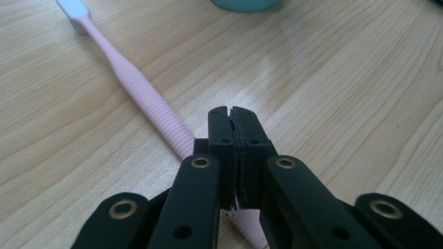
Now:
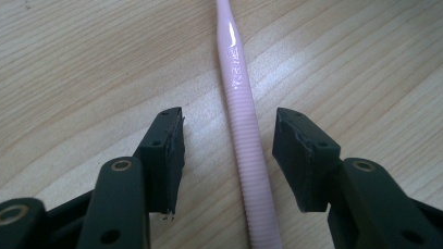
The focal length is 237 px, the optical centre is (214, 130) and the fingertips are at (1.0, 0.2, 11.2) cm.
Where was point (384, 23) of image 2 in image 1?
[247, 56]
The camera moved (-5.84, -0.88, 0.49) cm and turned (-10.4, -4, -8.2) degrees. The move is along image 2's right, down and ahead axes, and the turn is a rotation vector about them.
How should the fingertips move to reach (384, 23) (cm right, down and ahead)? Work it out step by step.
Same point in image 1: (247, 56)
Lens distortion: small
Without the rotation = (247, 56) rotated by (10.4, 4, 8.2) degrees = (282, 11)
Parallax in x = 282 - 384 = -102 px
Pixels from centre = 282 - 214 = 68 px
Depth = (focal length · move right - pixels from centre · move ahead) / parallax = (237 · (-5.84) - 68 · 0.49) / (-102) = (-1384.08 - 33.32) / (-102) = -1417.4 / (-102) = 13.9 cm
Right of the camera = (x - centre x) · depth / focal length = (384 - 214) · 13.9 / 237 = 10.0 cm
Down from the camera = (y - centre y) · depth / focal length = (23 - 130) · 13.9 / 237 = -6.3 cm
From the fingertips = (right, down, depth) - fingertips = (10.0, -6.3, 13.9) - (1.0, 0.2, 11.2) = (9.0, -6.5, 2.7) cm
Between the fingers? no
